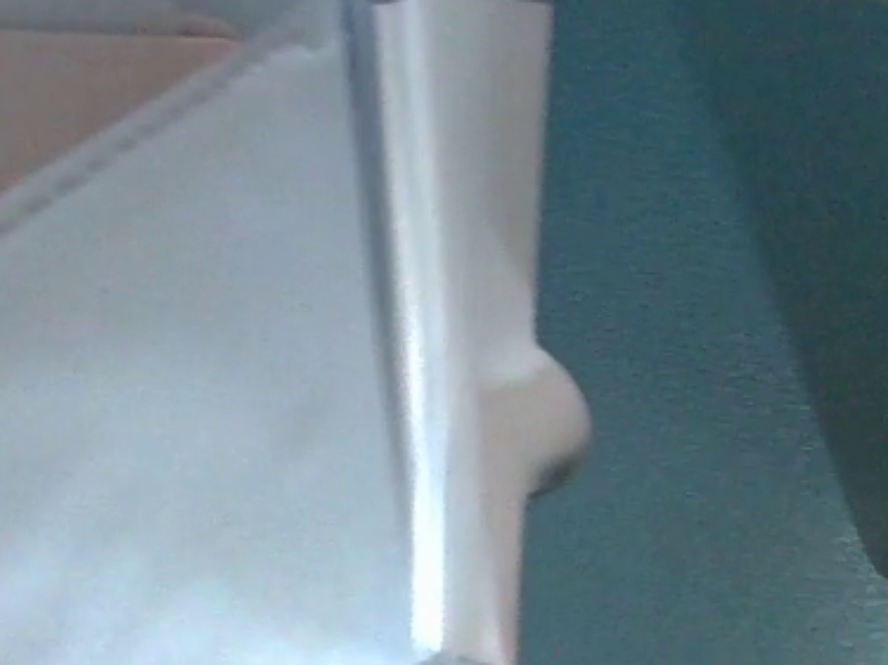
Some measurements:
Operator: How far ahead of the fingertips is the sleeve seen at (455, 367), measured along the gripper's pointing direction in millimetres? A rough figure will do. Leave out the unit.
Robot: 15
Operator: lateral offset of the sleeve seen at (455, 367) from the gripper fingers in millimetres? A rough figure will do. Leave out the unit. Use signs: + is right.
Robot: -15
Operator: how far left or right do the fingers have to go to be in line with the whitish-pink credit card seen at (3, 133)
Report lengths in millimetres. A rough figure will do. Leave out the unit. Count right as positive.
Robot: -49
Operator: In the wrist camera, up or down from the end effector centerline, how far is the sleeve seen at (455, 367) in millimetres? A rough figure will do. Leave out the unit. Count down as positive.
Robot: -15
